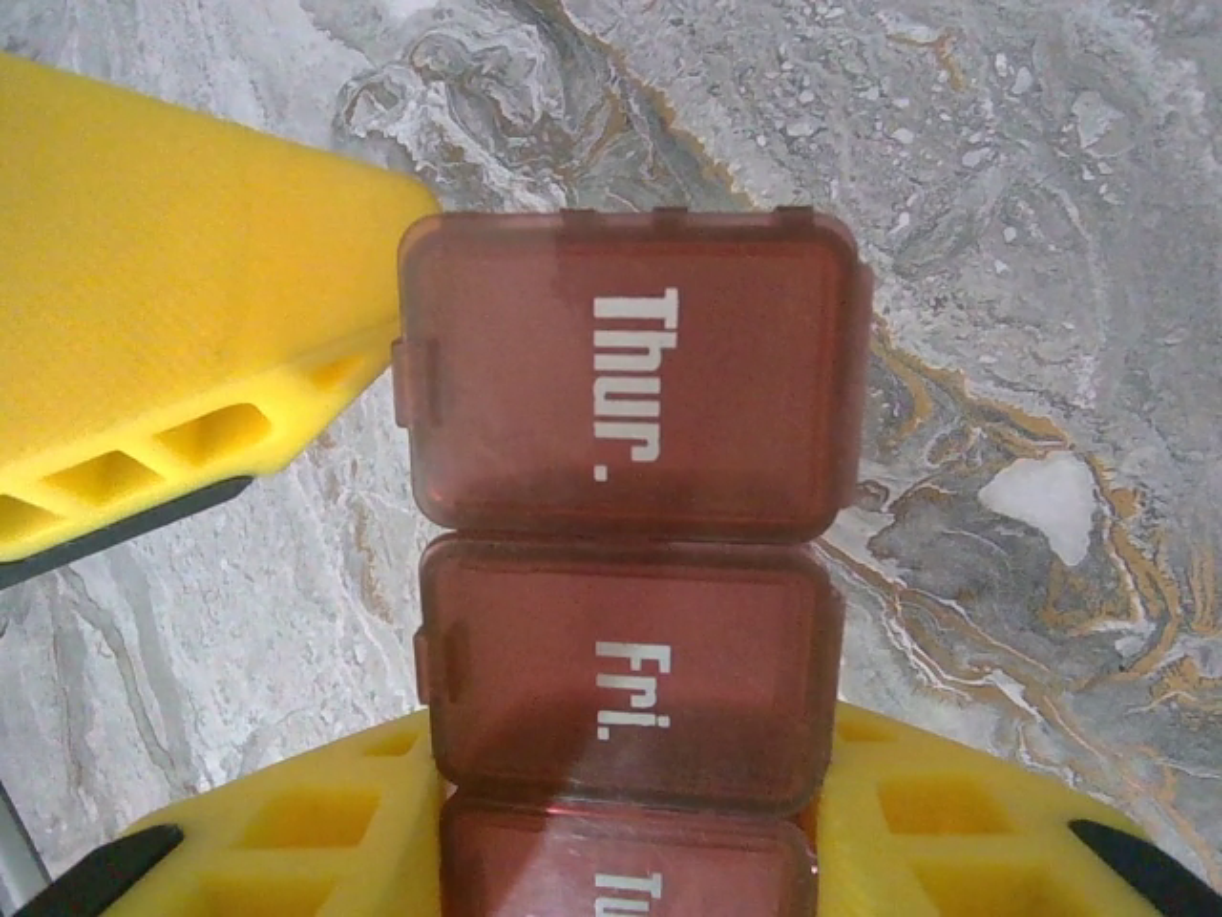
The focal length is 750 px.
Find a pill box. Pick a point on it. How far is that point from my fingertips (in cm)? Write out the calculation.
Where the fingertips would meet: at (622, 741), depth ~ 9.3 cm
Pill box: at (631, 373), depth ~ 6.3 cm
Forward = object depth - fingertip depth = 6.3 - 9.3 = -3.0 cm
Right of the fingertips ~ 0.0 cm
Down from the fingertips ~ -4.3 cm
Distance = sqrt(forward**2 + right**2 + down**2) = sqrt((-3.0)**2 + 0.0**2 + (-4.3)**2) = 5.2 cm
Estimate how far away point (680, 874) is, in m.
0.073
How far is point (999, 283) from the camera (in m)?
0.150
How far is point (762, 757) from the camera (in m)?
0.070
